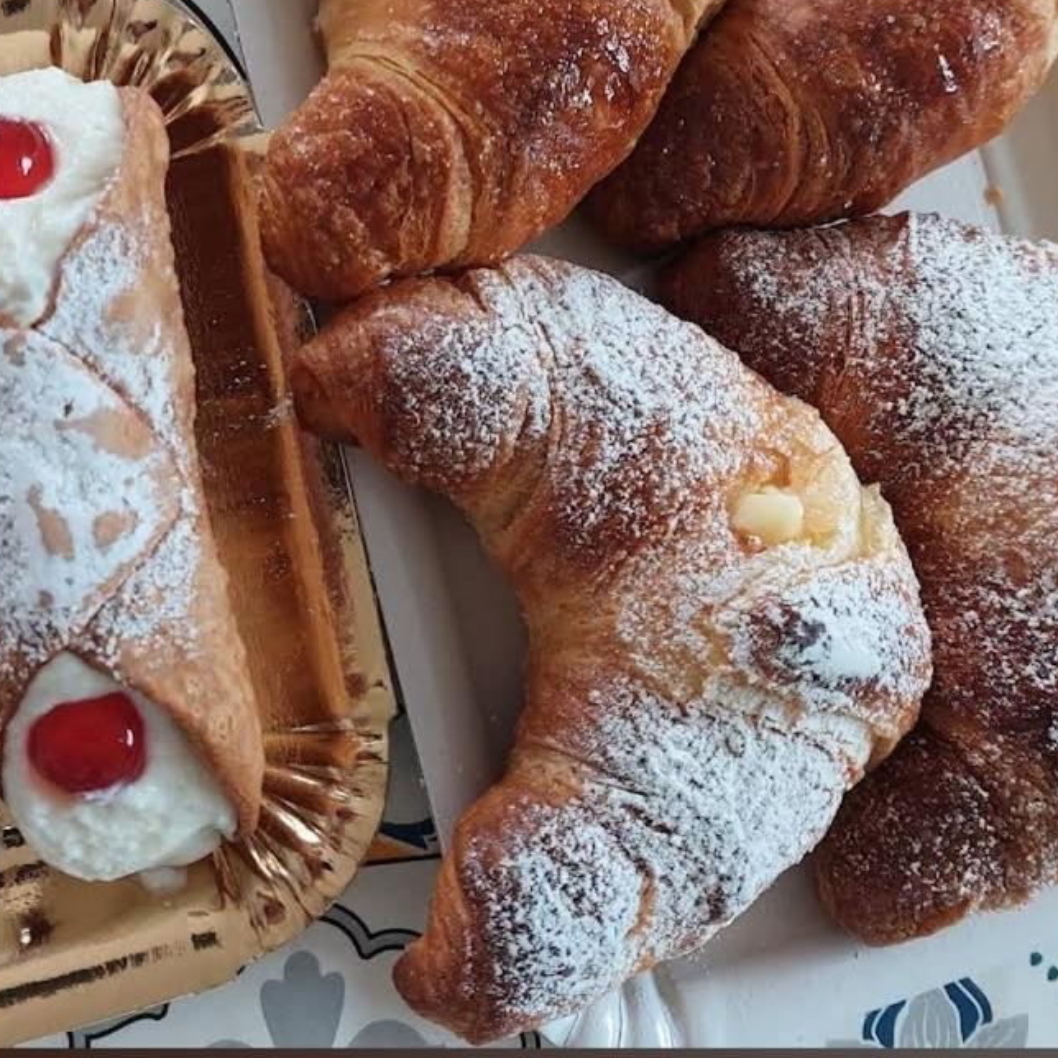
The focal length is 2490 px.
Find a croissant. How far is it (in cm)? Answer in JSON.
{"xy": [626, 618], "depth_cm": 39.5}
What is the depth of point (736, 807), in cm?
38.8
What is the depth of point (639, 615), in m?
0.394
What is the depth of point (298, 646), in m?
0.416
